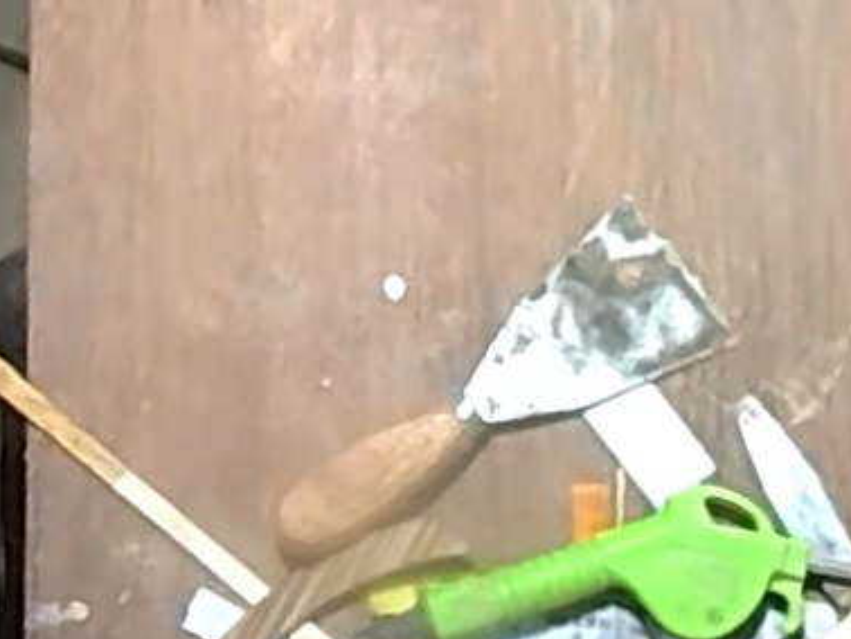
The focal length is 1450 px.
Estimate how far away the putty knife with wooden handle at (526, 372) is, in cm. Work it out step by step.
Endpoints: (291, 562), (663, 238)
Physical size: about 18.7 cm
Apparent size = sqrt((663 - 291)^2 + (562 - 238)^2) = 493 px
Depth = focal length * physical size / apparent size = 1450 * 18.7 / 493 = 55.0 cm
